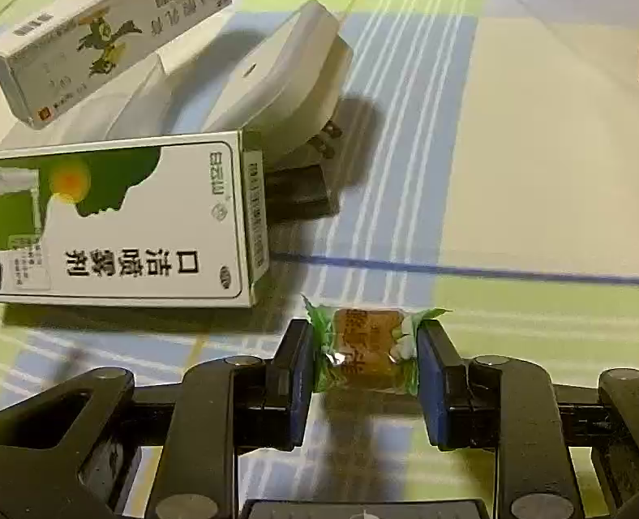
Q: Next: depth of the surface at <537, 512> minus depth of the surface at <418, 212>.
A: approximately -169 mm
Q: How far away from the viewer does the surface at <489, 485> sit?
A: approximately 161 mm
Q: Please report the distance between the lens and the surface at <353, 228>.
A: approximately 227 mm
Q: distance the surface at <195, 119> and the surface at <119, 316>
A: approximately 111 mm
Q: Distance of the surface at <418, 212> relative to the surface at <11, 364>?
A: approximately 166 mm
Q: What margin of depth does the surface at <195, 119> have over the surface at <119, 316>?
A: approximately 66 mm
